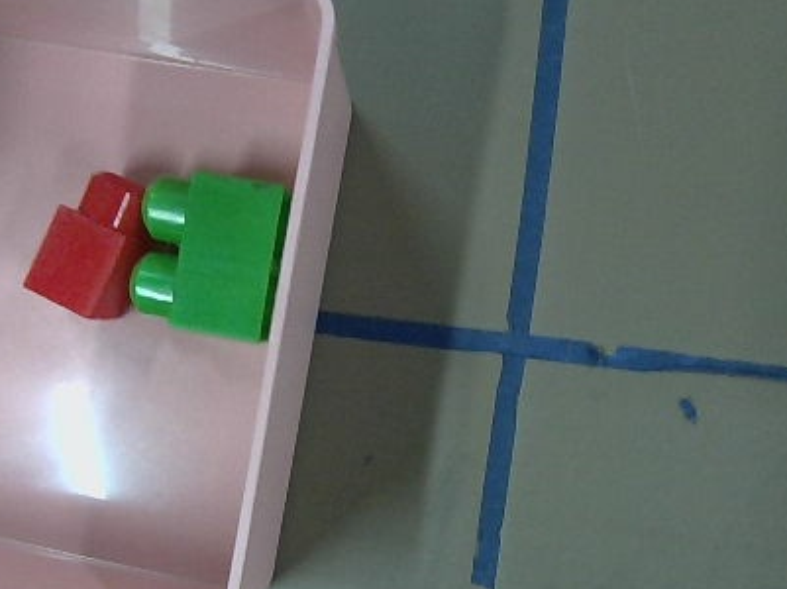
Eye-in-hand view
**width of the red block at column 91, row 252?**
My estimate is 1.4 inches.

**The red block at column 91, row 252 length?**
It measures roughly 2.3 inches.

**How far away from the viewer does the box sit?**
About 16.0 inches.

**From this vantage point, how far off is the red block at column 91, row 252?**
Roughly 14.5 inches.

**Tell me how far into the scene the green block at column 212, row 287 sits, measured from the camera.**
Depth: 14.1 inches.

